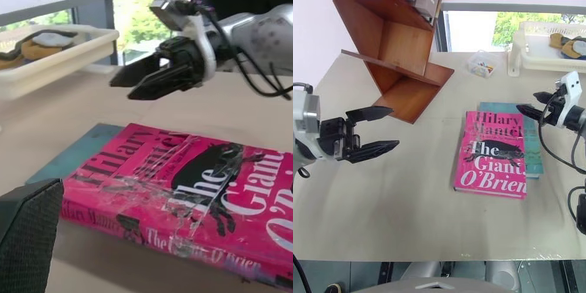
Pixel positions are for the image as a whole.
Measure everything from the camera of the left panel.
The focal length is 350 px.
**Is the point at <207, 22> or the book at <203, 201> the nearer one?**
The book at <203, 201> is closer to the camera.

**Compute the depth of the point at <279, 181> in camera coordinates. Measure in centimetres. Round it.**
Around 31 centimetres.

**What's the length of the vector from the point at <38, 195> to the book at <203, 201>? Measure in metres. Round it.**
About 0.22 metres.

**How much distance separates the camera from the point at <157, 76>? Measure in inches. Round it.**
Maybe 16 inches.

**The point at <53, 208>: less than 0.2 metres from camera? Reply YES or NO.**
YES

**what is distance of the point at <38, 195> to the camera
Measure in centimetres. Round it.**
Roughly 8 centimetres.

